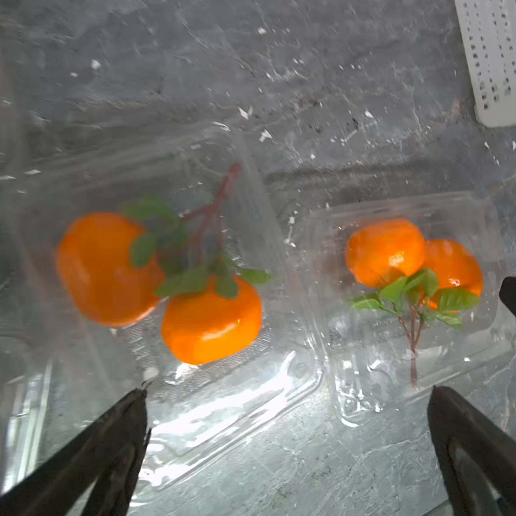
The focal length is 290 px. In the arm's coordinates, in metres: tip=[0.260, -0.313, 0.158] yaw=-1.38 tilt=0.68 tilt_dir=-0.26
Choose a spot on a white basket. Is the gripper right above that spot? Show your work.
White basket: pixel (505, 67)
Where the gripper would land: (239, 352)
Error right in the picture ≈ 0.249 m
Error up in the picture ≈ 0.237 m
Picture right, in the arm's axes = (cos(yaw), sin(yaw)) = (cos(-1.38), sin(-1.38)) = (0.190, -0.982)
Picture up, in the arm's axes = (-sin(yaw), cos(yaw)) = (0.982, 0.190)
Move = error right × picture right + error up × picture up = 0.249 × (0.190, -0.982) + 0.237 × (0.982, 0.190) = (0.280, -0.199) m
Goal = tip + move = (0.260, -0.313) + (0.280, -0.199) = (0.540, -0.512) m
Distance to move = √(0.280² + (-0.199)²) = 0.344 m
Lined up (within 0.02 m)? 0.344 ≥ 0.02, so no
